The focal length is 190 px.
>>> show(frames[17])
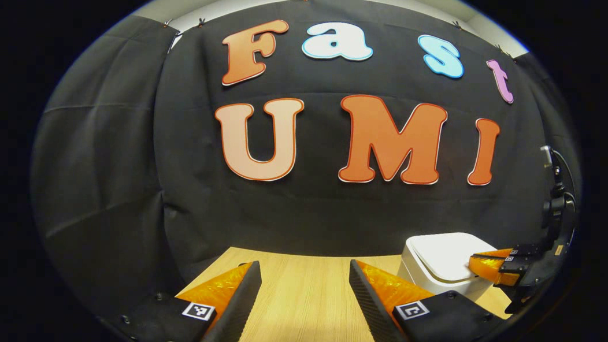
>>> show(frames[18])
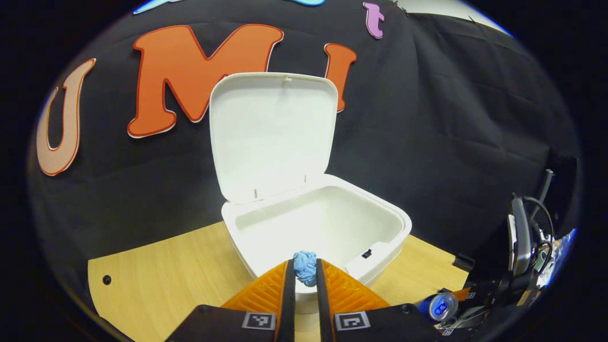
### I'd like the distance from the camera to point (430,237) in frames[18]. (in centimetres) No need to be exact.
62

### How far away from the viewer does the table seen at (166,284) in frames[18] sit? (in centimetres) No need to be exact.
30

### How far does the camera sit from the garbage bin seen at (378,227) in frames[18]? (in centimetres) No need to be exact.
25

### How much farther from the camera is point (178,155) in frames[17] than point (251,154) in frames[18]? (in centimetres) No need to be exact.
28

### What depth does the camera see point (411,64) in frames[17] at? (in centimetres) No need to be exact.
42

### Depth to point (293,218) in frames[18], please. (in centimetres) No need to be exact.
32

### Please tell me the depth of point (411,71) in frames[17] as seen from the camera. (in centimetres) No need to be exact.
42

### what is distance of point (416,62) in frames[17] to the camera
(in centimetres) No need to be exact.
41

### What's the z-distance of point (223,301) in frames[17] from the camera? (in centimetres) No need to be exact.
7

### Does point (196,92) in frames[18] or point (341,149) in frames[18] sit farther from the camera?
point (341,149) in frames[18]

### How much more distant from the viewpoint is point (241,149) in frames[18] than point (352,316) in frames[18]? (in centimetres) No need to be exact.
17

